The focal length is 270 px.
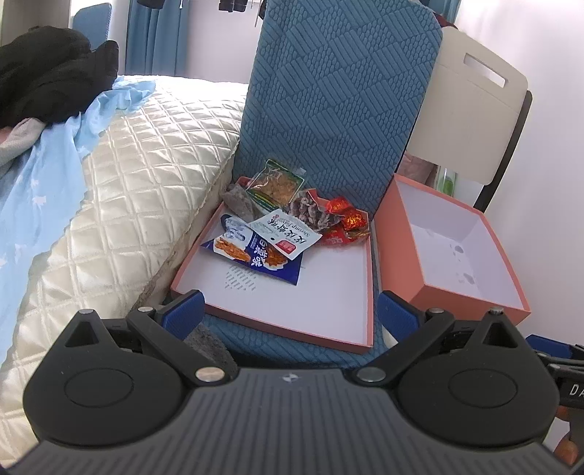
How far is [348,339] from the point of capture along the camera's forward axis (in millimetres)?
409

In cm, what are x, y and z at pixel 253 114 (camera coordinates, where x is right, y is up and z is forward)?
(-8.3, 23.8, 52.8)

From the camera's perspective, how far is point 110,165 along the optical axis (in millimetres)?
373

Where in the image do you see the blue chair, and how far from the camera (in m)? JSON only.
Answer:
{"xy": [339, 110], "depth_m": 0.514}

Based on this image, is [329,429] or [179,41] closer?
[329,429]

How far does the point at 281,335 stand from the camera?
0.393 metres

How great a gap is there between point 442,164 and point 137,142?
2.222 feet

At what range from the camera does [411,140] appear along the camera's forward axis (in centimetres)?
57.2

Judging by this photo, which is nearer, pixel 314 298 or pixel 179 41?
pixel 314 298

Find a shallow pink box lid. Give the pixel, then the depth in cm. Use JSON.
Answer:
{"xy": [310, 292], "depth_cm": 46.8}

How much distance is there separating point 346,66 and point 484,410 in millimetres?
556

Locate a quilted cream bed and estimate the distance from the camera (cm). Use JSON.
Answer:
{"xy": [120, 190], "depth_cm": 33.7}

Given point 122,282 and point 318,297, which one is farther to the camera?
point 318,297

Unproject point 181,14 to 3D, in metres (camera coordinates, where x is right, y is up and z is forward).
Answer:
(-0.865, 1.676, 1.497)

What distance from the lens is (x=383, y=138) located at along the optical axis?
1.753ft

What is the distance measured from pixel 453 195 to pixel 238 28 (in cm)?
187.3

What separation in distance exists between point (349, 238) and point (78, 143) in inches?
23.83

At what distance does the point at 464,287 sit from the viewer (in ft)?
1.833

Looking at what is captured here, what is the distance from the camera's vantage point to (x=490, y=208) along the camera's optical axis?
2.716 ft

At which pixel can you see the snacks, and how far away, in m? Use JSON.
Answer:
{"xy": [281, 223], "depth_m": 0.544}

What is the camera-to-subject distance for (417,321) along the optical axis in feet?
0.327
